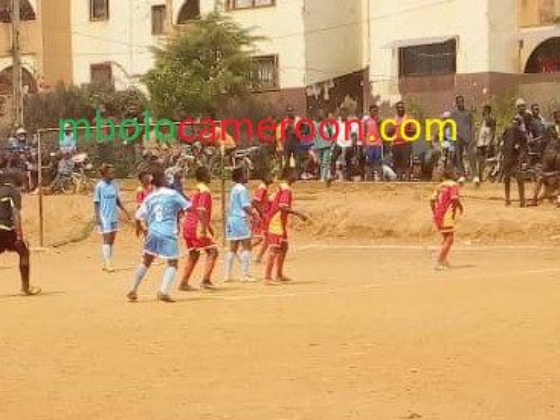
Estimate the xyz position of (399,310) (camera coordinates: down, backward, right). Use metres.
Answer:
(1.09, -16.02, 1.29)

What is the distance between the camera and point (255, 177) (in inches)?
1312

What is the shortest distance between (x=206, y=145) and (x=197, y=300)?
17.1 meters

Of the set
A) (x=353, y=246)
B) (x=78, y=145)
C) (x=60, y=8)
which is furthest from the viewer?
(x=60, y=8)

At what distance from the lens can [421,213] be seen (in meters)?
28.6

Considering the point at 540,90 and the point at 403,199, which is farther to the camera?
the point at 540,90

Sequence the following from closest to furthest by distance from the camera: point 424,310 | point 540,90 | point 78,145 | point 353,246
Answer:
point 424,310 → point 353,246 → point 78,145 → point 540,90

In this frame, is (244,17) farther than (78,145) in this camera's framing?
Yes

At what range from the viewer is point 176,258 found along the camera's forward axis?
17.2 metres

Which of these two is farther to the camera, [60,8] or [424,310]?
[60,8]

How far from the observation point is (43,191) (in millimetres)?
33656

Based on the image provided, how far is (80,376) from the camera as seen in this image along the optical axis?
11782 mm

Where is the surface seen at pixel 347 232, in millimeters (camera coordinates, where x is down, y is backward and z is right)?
(453, -29243, 1330)

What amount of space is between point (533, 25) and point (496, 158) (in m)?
13.7

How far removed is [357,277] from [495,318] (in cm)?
635

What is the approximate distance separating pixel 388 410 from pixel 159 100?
33580 millimetres

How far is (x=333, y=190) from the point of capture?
3170 centimetres

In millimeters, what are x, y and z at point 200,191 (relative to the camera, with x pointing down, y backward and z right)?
(-236, -19037, -1023)

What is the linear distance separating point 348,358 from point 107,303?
19.2 ft

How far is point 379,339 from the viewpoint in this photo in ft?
44.7

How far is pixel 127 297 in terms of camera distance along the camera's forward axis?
18339 mm

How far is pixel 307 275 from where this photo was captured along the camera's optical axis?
22.0 meters

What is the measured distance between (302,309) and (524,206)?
12.5m
